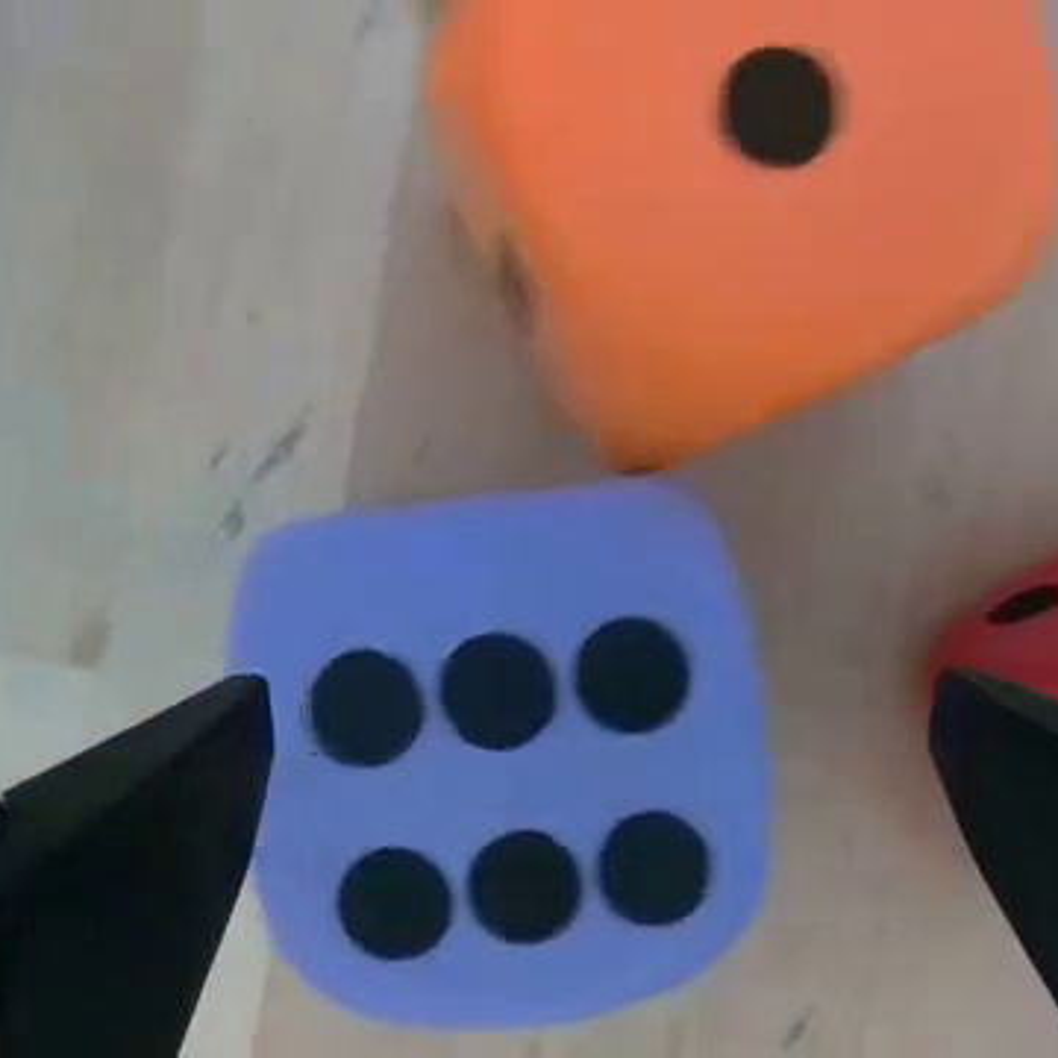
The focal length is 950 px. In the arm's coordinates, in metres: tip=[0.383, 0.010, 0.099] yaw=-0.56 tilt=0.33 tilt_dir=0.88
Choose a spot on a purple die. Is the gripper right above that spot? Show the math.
Purple die: pixel (501, 753)
Spot straight below the gripper: (583, 675)
Gap right in the picture ≈ -0.011 m
Gap up in the picture ≈ -0.011 m
Picture right, in the arm's axes = (cos(yaw), sin(yaw)) = (cos(-0.56), sin(-0.56)) = (0.847, -0.531)
Picture up, in the arm's axes = (-sin(yaw), cos(yaw)) = (0.531, 0.847)
Move = gap right × picture right + gap up × picture up = -0.011 × (0.847, -0.531) + (-0.011) × (0.531, 0.847) = (-0.015, -0.003) m
Goal = tip + move = (0.383, 0.010) + (-0.015, -0.003) = (0.368, 0.007) m
Length of the move = √((-0.015)² + (-0.003)²) = 0.015 m
Lined up (within 0.02 m)? 0.015 < 0.02, so yes
